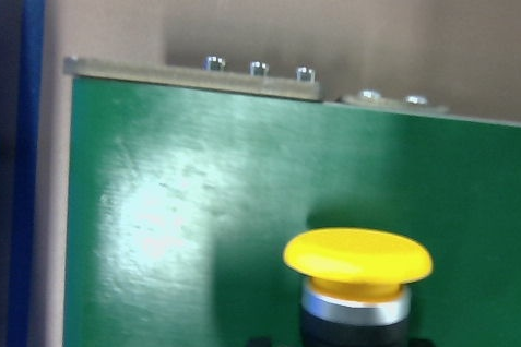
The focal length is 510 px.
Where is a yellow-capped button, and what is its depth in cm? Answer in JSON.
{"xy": [352, 264], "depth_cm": 13.1}
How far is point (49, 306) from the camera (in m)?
0.236
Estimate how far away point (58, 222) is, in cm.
23.1
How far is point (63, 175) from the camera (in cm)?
22.8
